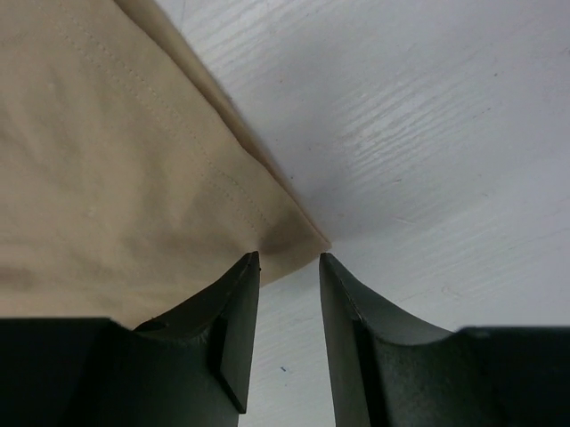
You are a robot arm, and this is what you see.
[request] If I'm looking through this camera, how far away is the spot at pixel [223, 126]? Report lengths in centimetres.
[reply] roughly 13.5 centimetres
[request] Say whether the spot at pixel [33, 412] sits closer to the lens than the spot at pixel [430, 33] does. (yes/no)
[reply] yes
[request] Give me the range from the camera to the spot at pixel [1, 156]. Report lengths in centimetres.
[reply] roughly 13.7 centimetres
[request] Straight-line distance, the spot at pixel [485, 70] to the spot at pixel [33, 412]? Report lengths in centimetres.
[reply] roughly 15.4 centimetres
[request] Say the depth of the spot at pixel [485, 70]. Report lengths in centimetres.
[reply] roughly 12.9 centimetres
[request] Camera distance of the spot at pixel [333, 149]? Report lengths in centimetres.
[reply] roughly 14.3 centimetres
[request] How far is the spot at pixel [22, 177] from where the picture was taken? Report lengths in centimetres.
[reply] roughly 13.9 centimetres
